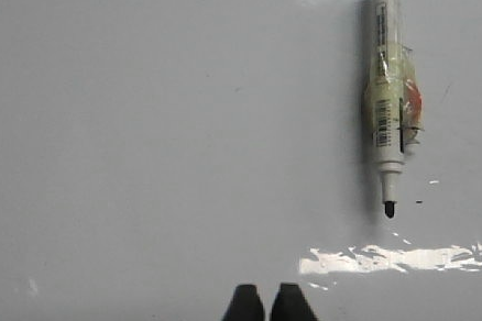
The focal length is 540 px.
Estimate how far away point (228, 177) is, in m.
0.285
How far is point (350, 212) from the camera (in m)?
0.280
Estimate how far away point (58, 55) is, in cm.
29.8
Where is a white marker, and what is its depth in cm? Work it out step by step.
Position in the image: (387, 92)
Edges: (363, 90), (415, 82)
Span in the image = sqrt((415 - 363)^2 + (90 - 82)^2) = 53 px
Actual span ≈ 2.7 cm
Depth = focal length * actual span / span in the image = 540 * 2.7 / 53 = 27.5 cm
